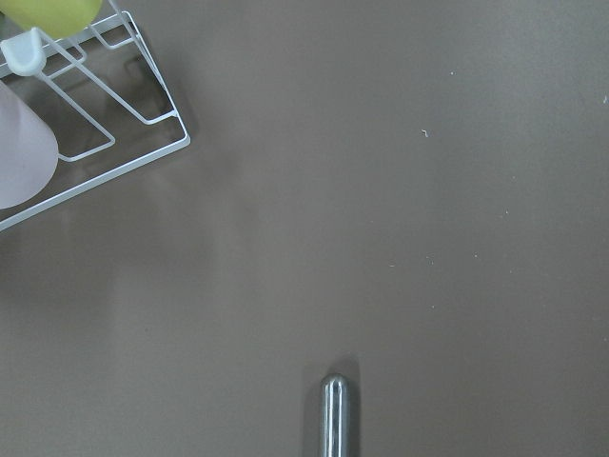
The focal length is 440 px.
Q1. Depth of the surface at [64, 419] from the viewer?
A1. 13.9 inches

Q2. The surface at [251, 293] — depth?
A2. 14.7 inches

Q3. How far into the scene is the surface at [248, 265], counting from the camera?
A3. 14.8 inches

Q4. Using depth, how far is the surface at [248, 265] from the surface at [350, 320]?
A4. 3.9 inches

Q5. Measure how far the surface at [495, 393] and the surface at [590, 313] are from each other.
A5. 4.3 inches

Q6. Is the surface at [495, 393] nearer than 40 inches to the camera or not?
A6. yes

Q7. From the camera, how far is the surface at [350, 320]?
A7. 14.7 inches

